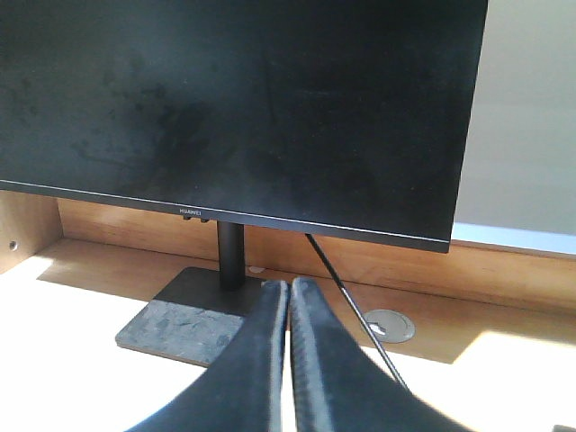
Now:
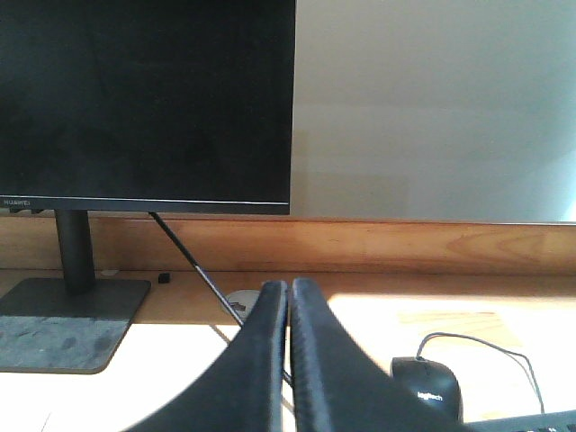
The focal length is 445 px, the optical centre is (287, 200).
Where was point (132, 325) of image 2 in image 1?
hidden
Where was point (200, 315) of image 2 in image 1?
hidden
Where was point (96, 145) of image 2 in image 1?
[261, 166]
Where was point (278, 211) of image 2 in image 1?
[434, 248]
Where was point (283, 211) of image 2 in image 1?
[440, 249]
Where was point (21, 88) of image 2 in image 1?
[201, 111]
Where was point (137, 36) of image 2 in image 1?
[308, 65]
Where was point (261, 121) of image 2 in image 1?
[427, 153]
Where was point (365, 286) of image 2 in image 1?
[521, 326]
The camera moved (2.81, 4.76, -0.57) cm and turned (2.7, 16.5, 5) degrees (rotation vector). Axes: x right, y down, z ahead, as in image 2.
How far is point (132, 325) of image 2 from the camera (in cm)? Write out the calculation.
Match in image 1: hidden, so can't triangulate
Depth by eye ≈ 53.2 cm
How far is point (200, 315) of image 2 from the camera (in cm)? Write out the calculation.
Match in image 1: hidden, so can't triangulate
Depth by eye ≈ 55.5 cm
